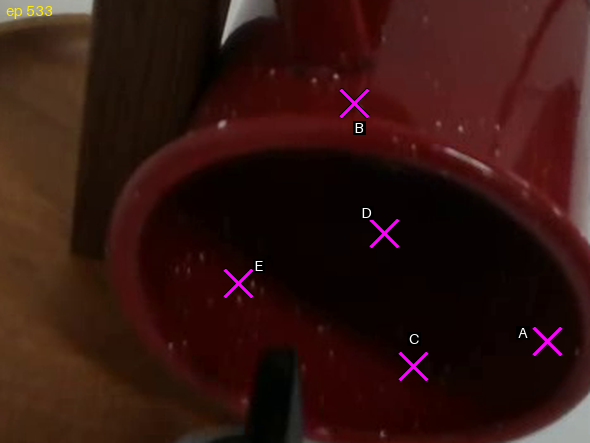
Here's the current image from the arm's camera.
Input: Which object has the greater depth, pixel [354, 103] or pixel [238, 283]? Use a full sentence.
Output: Of pixel [354, 103] and pixel [238, 283], the camera is farther from pixel [238, 283].
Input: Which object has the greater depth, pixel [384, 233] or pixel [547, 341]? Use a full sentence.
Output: Looking at pixel [384, 233] and pixel [547, 341], the one further back is pixel [384, 233].
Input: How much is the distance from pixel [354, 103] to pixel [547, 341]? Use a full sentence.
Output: The segment joining pixel [354, 103] and pixel [547, 341] has a length of 71 mm.
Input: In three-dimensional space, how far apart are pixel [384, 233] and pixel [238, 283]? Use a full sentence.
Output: distance from pixel [384, 233] to pixel [238, 283] is roughly 40 mm
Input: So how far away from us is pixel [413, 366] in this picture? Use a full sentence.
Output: The distance between the lens and pixel [413, 366] is 222 mm.
